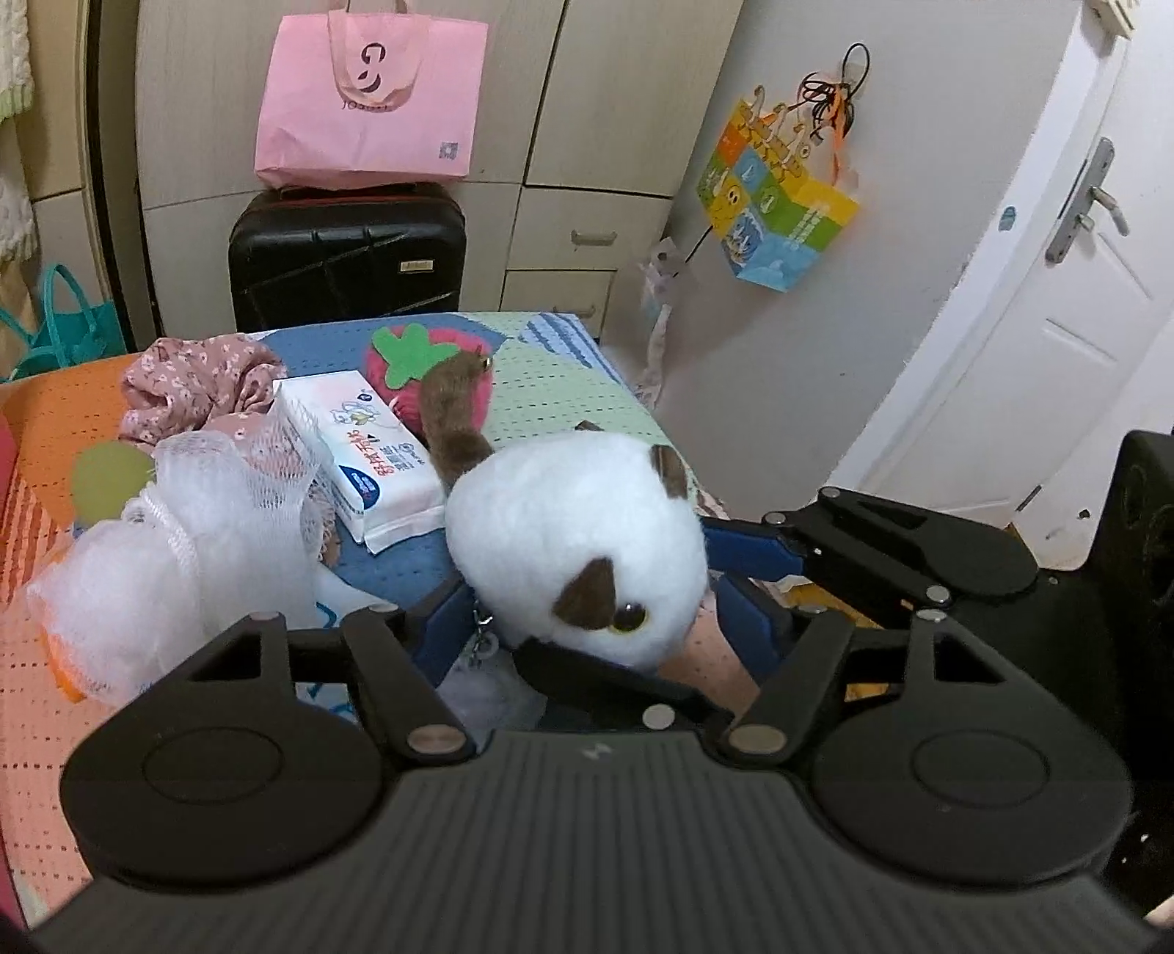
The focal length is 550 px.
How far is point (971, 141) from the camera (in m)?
0.473
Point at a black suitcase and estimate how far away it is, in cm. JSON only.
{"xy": [312, 256], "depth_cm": 64.1}
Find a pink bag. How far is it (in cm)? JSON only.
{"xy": [368, 97], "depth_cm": 59.5}
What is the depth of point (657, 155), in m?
0.980
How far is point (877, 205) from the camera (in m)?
0.633
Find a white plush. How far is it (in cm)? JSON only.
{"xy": [548, 505], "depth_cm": 13.9}
